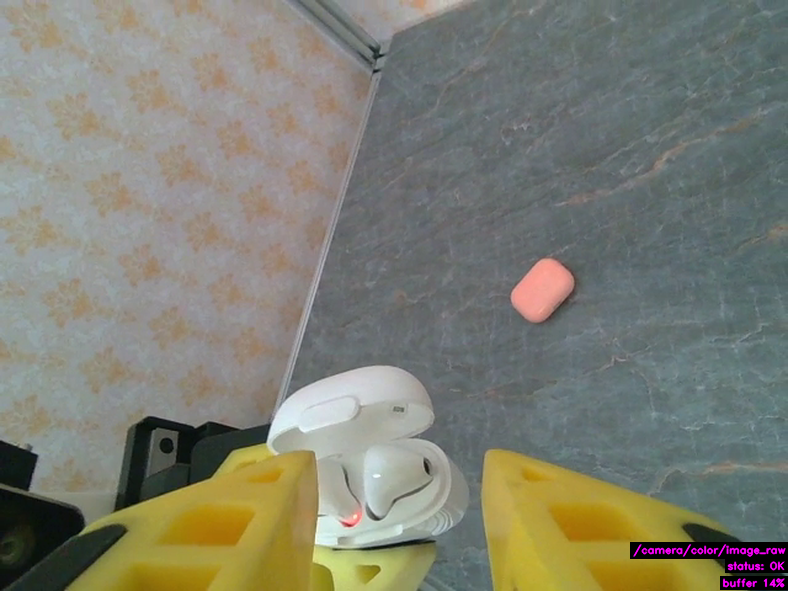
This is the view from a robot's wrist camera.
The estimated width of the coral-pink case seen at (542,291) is 4.3 centimetres.
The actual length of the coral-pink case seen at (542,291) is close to 6.2 centimetres.
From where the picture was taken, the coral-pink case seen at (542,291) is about 45.0 centimetres away.
